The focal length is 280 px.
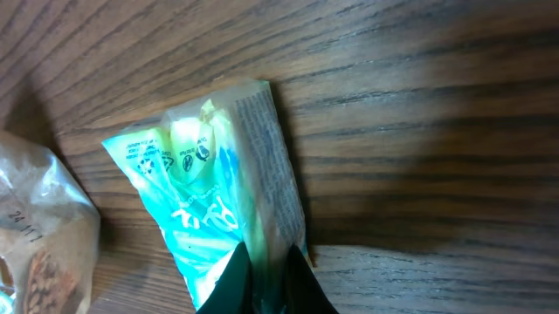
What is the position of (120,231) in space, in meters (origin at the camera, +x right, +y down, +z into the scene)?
(-0.087, 0.042, 0.157)

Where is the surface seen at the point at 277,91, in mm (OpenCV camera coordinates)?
(0, -20, 87)

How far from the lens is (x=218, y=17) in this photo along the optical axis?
86 mm

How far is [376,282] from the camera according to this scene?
3.77 inches

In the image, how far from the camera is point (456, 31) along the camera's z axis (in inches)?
2.48

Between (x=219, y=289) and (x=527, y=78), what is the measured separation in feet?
0.27

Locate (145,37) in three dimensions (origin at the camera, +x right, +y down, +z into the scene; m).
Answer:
(-0.047, -0.043, 0.101)

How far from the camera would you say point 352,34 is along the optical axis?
72mm

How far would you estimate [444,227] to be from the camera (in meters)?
0.08

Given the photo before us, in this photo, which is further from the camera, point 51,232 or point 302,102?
point 51,232

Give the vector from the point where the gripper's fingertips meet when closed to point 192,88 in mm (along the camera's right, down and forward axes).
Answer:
(-30, -59, 5)

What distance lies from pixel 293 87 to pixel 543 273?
82 millimetres

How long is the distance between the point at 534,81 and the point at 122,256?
19.6 cm

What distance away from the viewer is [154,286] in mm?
162

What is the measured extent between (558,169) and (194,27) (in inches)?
4.13

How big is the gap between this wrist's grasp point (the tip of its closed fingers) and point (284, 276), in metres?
0.01

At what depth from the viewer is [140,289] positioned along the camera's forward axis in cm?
17.1

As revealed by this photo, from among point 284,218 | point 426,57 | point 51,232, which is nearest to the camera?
point 426,57

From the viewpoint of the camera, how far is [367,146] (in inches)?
3.19

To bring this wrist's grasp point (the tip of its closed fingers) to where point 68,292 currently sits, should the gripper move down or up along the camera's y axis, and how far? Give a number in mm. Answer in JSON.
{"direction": "down", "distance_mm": 31}

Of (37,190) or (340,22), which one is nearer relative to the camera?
(340,22)

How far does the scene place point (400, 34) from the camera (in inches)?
2.67

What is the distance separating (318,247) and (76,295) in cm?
12.6

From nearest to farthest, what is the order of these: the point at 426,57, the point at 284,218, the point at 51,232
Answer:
1. the point at 426,57
2. the point at 284,218
3. the point at 51,232

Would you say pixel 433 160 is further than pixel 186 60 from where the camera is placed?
No

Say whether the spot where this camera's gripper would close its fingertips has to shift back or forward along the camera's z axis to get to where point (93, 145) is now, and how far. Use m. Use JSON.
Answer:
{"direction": "forward", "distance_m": 0.044}

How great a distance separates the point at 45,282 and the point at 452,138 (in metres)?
0.17
